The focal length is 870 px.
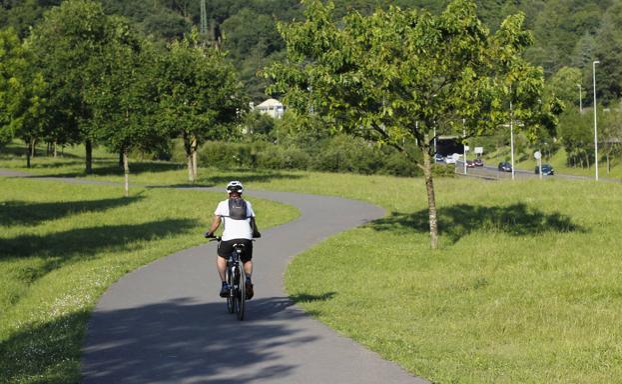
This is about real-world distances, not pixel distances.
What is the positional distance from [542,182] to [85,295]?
26034mm

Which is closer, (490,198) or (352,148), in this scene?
(490,198)

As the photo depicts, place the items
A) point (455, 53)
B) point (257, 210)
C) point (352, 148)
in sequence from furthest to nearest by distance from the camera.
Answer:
point (352, 148) > point (257, 210) > point (455, 53)

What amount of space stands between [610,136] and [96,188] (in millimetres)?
46789

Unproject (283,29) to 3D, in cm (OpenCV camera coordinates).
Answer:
(-67, -389, 2078)

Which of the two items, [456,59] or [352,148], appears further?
[352,148]

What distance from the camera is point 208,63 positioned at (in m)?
45.4

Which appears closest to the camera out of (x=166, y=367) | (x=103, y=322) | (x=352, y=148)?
(x=166, y=367)

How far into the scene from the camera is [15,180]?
4669 centimetres

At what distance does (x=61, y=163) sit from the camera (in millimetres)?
63156

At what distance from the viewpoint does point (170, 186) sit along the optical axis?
42750 millimetres

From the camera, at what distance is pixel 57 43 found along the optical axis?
53.5 metres

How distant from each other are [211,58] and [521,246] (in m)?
29.0

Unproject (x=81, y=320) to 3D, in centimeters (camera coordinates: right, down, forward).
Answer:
(-293, 164, 1106)

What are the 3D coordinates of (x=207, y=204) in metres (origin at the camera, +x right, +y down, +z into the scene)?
(-4.04, 0.49, 33.75)

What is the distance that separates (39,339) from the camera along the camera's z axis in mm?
9922

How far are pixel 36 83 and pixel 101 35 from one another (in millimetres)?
7265

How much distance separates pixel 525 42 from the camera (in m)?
20.2

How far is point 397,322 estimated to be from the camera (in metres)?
11.1

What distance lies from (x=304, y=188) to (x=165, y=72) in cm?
1007

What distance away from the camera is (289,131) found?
68.4ft

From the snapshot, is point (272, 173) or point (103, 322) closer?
point (103, 322)

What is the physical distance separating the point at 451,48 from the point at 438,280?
648 cm
